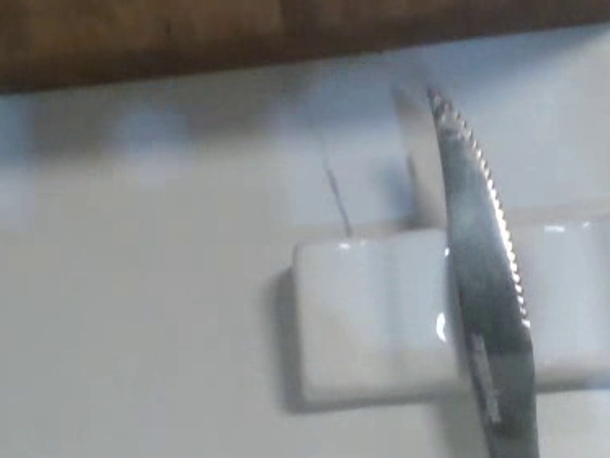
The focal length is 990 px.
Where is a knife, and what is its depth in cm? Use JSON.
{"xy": [496, 334], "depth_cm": 26.1}
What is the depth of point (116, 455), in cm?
28.2
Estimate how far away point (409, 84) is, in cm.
30.8
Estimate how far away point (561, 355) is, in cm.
26.2
